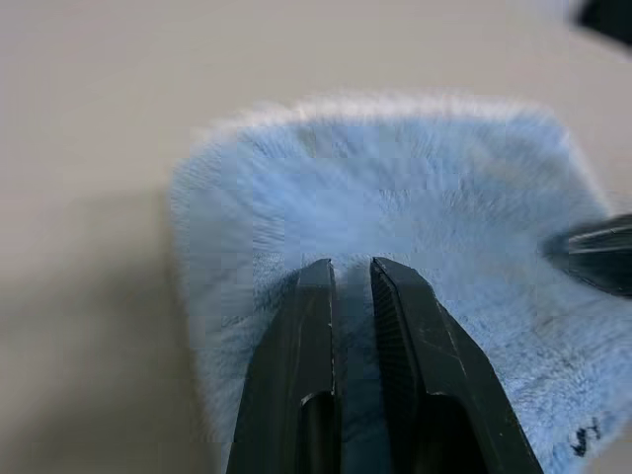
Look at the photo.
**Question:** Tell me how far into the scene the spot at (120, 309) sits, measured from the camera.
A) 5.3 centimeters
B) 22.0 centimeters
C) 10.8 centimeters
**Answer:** C)

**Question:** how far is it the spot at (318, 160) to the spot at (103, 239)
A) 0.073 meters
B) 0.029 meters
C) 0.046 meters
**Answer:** A)

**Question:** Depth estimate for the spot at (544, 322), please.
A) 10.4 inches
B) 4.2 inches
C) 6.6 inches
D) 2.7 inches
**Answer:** B)

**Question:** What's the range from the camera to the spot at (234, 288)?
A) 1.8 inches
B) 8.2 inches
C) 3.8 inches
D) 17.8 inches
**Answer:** C)

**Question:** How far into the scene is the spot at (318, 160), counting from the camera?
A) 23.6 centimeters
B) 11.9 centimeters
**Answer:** B)

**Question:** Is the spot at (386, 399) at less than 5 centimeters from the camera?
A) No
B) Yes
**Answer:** A)

